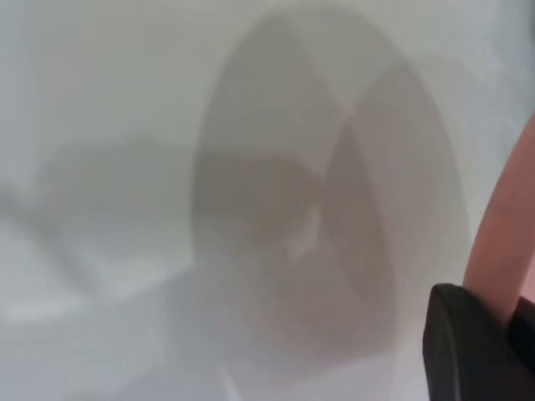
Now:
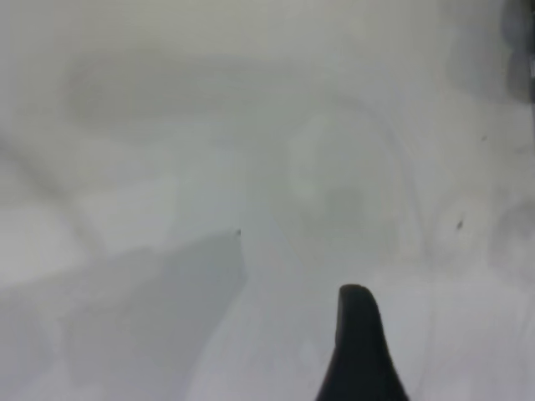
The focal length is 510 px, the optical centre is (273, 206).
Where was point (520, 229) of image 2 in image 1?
out of view
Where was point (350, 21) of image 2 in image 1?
[433, 86]
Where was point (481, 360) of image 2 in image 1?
out of view
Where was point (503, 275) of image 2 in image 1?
out of view
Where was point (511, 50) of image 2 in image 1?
out of view
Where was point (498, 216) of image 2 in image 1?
out of view
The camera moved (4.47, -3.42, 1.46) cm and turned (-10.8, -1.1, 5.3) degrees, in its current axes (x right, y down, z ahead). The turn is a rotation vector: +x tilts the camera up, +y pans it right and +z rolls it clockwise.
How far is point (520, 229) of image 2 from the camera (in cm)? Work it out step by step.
Same point in image 1: out of view, so can't triangulate
Estimated depth ≈ 37.5 cm
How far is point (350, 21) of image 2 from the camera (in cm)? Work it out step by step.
Same point in image 1: (433, 86)
Lens distortion: small
With the camera's turn undone = (433, 86) rotated by (10.8, 1.1, -5.3) degrees = (438, -39)
Shift in x = 438 − 350 = 88 px
Pixels from centre = 438 − 273 = 165 px
Depth = (focal length × move right − pixels from centre × move ahead) ÷ shift = (510 × 4.47 − 165 × 1.46) ÷ 88 = (2279.7 − 240.9) ÷ 88 = 2038.8 ÷ 88 = 23.2 cm
